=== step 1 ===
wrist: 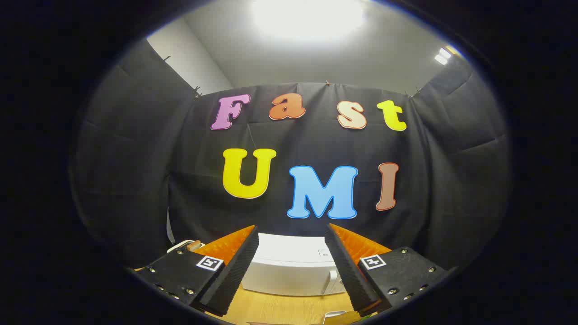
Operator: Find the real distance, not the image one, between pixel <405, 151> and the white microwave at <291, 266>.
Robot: Around 87.7 centimeters
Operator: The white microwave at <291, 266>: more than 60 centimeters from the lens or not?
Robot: No
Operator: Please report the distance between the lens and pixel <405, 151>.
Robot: Around 68.4 centimeters
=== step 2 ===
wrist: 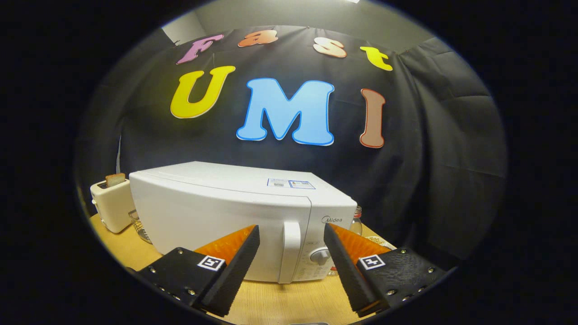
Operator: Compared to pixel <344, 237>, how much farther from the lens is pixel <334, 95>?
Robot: Around 37.8 centimeters
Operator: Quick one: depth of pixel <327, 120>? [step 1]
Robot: Around 78.2 centimeters
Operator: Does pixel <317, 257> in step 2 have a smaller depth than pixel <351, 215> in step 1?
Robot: Yes
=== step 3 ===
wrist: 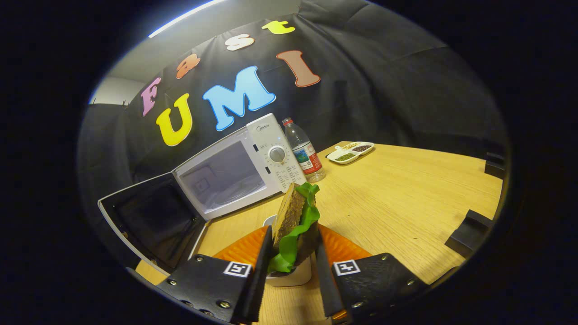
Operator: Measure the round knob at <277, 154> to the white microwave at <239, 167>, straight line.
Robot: Around 15.2 centimeters
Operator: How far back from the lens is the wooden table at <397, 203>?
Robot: Around 18.8 centimeters
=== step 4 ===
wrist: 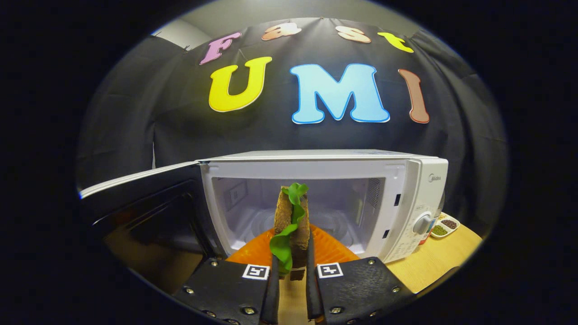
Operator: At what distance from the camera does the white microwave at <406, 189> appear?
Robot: Around 16.0 centimeters
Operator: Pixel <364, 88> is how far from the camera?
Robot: Around 41.4 centimeters
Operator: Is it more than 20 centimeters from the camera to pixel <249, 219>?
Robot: Yes
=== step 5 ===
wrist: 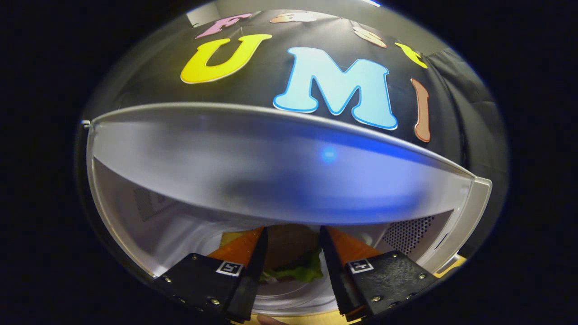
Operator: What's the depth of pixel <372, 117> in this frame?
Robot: Around 33.5 centimeters
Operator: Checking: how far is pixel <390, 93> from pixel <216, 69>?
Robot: Around 53.8 centimeters
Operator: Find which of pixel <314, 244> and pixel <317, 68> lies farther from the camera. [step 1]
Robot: Pixel <317, 68>
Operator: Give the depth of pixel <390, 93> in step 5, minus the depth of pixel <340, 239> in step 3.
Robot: 22.6 centimeters
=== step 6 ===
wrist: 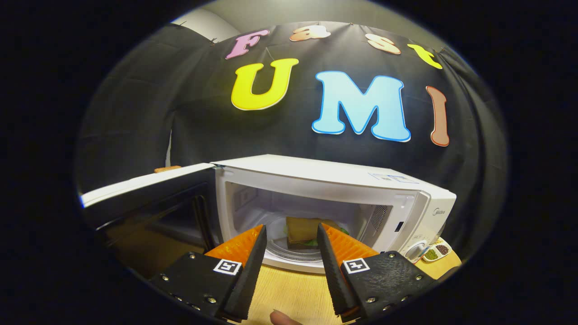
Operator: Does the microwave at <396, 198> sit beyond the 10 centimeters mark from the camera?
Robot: Yes
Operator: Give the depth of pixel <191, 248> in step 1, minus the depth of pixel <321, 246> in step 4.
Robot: 31.3 centimeters
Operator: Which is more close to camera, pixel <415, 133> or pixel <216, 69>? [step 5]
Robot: Pixel <216, 69>
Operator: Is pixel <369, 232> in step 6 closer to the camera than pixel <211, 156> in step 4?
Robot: Yes
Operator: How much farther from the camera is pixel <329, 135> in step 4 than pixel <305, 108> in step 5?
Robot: 13.9 centimeters
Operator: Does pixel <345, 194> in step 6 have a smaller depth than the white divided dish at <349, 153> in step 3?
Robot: Yes
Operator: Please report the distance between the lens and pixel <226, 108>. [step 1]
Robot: Around 87.3 centimeters
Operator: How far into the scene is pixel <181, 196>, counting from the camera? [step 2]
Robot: Around 15.9 centimeters
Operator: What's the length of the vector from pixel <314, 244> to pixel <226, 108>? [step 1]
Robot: Around 105.4 centimeters
